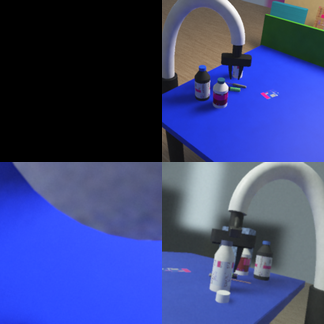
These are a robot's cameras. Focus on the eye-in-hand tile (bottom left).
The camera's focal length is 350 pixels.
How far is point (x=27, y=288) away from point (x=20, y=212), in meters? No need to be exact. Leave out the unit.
0.03
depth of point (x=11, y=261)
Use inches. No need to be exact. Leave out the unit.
6
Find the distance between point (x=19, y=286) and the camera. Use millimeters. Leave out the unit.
148
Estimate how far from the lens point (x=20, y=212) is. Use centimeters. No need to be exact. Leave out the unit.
14
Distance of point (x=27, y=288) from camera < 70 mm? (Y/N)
N
